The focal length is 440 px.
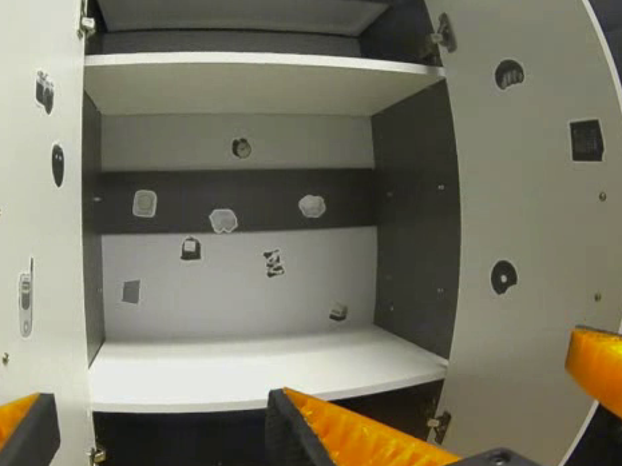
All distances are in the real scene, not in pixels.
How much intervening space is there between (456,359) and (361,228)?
346 millimetres

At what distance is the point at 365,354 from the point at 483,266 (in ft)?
0.764

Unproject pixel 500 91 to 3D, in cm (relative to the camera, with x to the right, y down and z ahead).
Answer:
(24.0, -17.3, 44.9)

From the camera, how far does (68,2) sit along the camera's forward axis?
1.043ft

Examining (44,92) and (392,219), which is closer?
(44,92)

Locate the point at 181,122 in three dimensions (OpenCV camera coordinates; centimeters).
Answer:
(-21.3, -21.4, 67.6)

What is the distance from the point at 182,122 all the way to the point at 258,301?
0.376 meters

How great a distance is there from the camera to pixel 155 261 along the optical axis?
67.4cm

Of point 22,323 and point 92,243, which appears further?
point 92,243

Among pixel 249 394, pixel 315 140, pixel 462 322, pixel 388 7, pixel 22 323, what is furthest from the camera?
pixel 315 140

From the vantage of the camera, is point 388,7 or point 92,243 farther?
point 388,7

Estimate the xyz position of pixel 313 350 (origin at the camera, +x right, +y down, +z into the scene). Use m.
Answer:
(0.014, 0.204, 0.646)

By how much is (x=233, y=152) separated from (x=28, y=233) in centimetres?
49.6

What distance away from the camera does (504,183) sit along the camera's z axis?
1.525 feet

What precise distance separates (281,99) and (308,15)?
0.639 feet

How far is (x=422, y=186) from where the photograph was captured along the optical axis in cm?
64.6

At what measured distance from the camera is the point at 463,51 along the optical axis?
49.5 centimetres

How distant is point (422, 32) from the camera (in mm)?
570

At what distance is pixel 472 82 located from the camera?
49.3cm

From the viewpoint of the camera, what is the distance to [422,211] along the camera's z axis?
651 millimetres

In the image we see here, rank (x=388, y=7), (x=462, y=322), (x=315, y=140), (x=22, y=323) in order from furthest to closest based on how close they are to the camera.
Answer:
(x=315, y=140)
(x=388, y=7)
(x=462, y=322)
(x=22, y=323)

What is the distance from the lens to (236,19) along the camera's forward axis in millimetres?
654

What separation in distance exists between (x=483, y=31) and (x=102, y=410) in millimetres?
676
